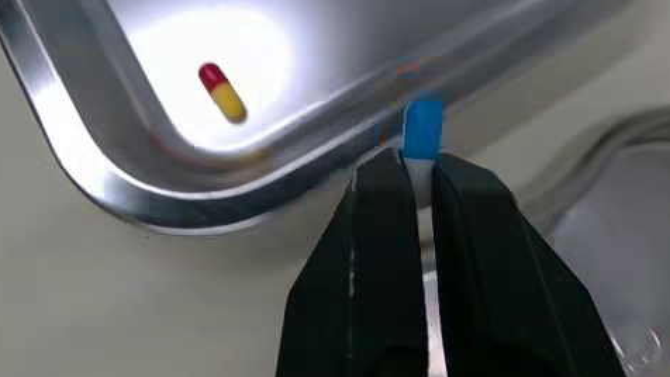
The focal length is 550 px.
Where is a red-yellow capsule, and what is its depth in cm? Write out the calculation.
Position in the image: (213, 78)
Edges: (204, 64), (241, 121)
Apparent span = sqrt((241 - 204)**2 + (121 - 64)**2) = 68 px
True span ~ 2.3 cm
Distance = focal length * true span / apparent span = 550 * 2.3 / 68 = 18.6 cm
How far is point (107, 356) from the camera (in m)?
0.156
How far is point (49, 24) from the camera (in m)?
0.168
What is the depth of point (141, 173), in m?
0.154
